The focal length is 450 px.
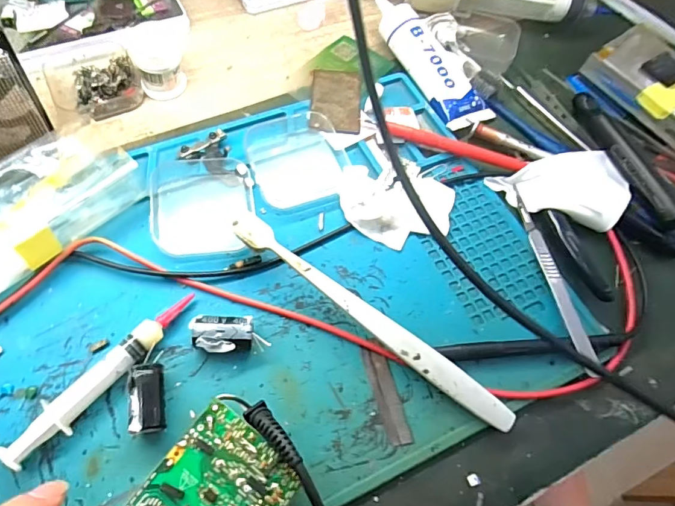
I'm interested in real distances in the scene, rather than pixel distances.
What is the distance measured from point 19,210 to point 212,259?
109 mm

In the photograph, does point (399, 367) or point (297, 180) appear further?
point (297, 180)

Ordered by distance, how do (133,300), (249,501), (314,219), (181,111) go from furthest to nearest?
1. (181,111)
2. (314,219)
3. (133,300)
4. (249,501)

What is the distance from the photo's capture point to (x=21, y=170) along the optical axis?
0.237m

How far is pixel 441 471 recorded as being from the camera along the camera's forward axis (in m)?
0.236

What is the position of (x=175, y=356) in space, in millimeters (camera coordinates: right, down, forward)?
(-89, 57, 238)

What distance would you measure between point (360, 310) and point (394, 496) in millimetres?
93

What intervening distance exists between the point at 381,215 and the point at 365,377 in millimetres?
101

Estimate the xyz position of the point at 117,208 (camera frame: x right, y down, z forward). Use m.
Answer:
(-0.139, -0.028, 0.269)

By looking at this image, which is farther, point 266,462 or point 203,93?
point 203,93

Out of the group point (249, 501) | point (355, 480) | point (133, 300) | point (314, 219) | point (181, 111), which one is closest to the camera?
point (249, 501)

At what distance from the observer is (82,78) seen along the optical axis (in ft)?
0.980

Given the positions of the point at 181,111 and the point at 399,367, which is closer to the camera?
the point at 399,367

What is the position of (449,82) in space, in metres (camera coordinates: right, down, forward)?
(0.082, -0.128, 0.347)

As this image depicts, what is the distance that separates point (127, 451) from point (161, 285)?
0.298 feet

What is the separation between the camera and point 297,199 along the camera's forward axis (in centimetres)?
29.5

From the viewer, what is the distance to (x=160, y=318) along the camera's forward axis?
237mm

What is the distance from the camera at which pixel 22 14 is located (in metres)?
0.338

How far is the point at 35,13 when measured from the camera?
0.341 meters

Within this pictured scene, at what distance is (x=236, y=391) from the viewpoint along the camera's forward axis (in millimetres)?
235

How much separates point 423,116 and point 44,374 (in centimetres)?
30.4

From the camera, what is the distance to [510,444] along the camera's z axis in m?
0.246

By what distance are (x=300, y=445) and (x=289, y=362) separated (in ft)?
0.141
